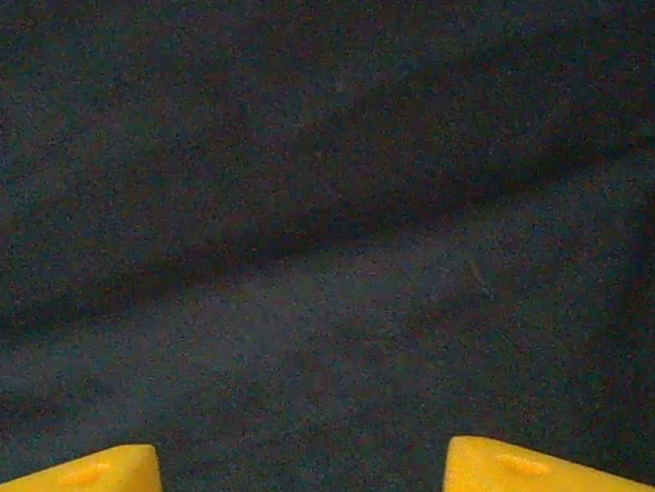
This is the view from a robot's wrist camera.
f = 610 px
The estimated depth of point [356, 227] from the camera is 18 centimetres.
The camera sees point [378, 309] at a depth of 18 centimetres.
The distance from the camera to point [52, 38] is 21 centimetres.
